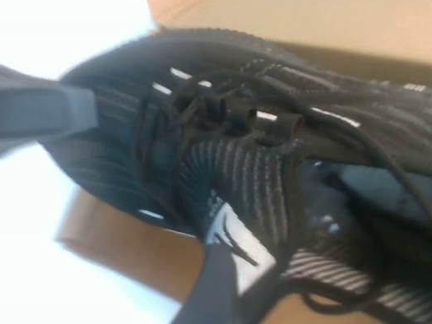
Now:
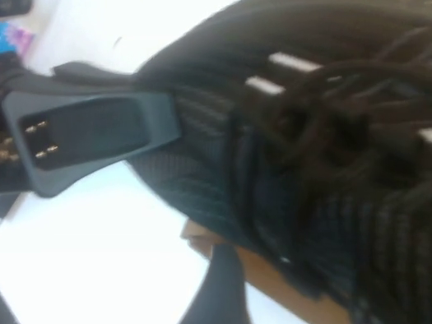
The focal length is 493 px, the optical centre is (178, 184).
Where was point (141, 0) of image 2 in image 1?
out of view
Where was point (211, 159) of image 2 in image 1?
[119, 144]
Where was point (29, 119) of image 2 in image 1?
out of view
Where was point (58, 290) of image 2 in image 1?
out of view
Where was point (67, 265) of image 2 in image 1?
out of view
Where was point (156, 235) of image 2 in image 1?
[4, 258]
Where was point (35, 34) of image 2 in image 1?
out of view
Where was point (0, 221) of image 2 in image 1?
out of view
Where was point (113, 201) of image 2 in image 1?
out of view
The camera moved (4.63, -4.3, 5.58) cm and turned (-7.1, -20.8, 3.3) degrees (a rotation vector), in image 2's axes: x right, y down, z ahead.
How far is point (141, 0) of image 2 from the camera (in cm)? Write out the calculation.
Same point in image 1: out of view, so can't triangulate
Depth ≈ 70.4 cm
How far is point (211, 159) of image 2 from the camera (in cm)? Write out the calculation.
Same point in image 1: (119, 144)
Lens distortion: small
Corrected for the turn = (119, 144) rotated by (7.1, 20.8, -3.3) degrees = (297, 78)
Shift in x = 297 − 211 = 86 px
Pixels from centre = 297 − 178 = 119 px
Depth = (focal length × move right − pixels from centre × move ahead) ÷ shift = (493 × 4.63 − 119 × 5.58) ÷ 86 = (2282.59 − 664.02) ÷ 86 = 1618.57 ÷ 86 = 18.8 cm
